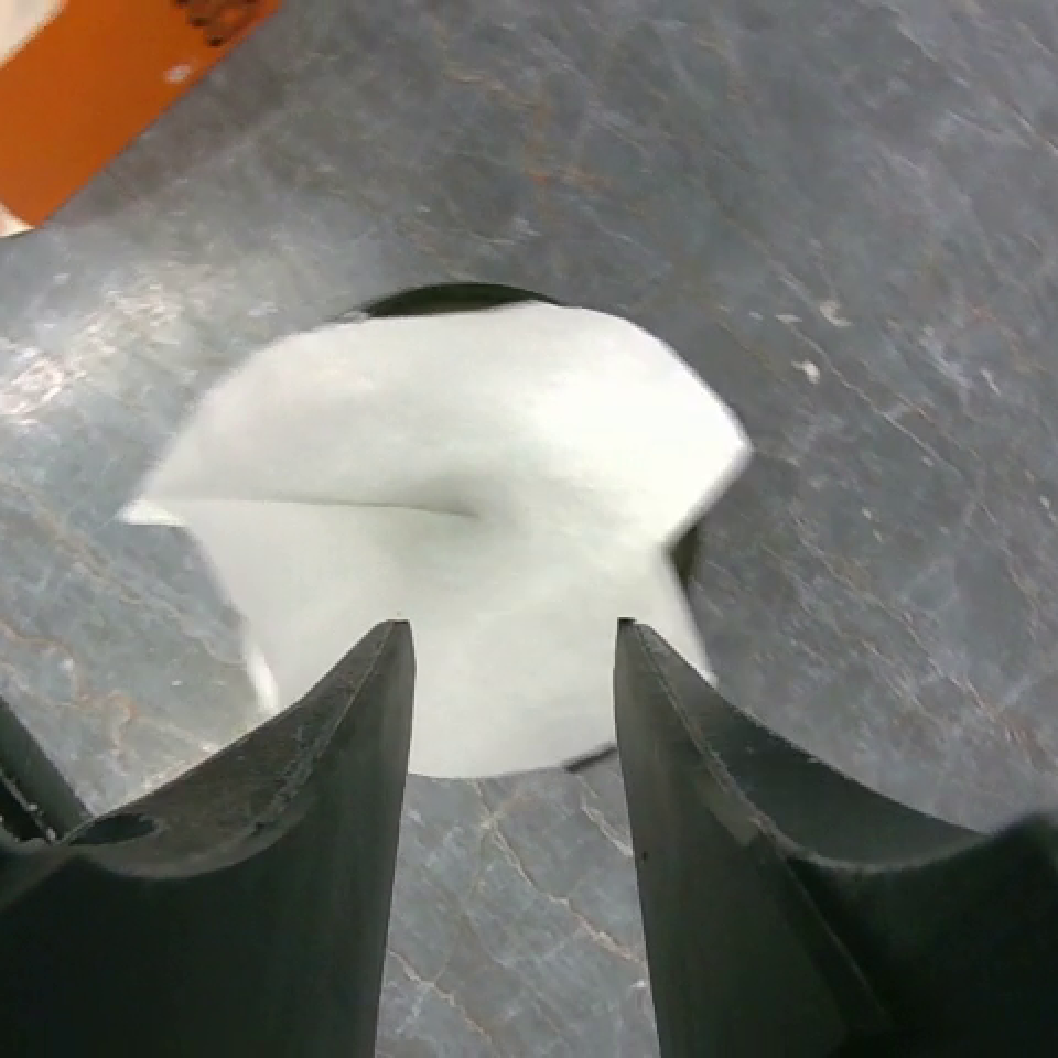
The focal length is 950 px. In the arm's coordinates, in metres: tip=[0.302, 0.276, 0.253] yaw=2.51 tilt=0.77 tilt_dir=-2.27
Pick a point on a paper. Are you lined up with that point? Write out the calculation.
Paper: pixel (448, 472)
Going straight down, the gripper lands at: (500, 593)
Offset right in the picture: about -0.010 m
Offset up in the picture: about 0.025 m
Picture right, in the arm's axes = (cos(yaw), sin(yaw)) = (cos(2.51), sin(2.51)) = (-0.807, 0.590)
Picture up, in the arm's axes = (-sin(yaw), cos(yaw)) = (-0.590, -0.807)
Move = offset right * picture right + offset up * picture up = -0.010 * (-0.807, 0.590) + 0.025 * (-0.590, -0.807) = (-0.007, -0.026) m
Goal = tip + move = (0.302, 0.276) + (-0.007, -0.026) = (0.295, 0.250) m
Distance to move = sqrt((-0.007)^2 + (-0.026)^2) = 0.027 m
Lined up (within 0.02 m)? 0.027 >= 0.02, so no
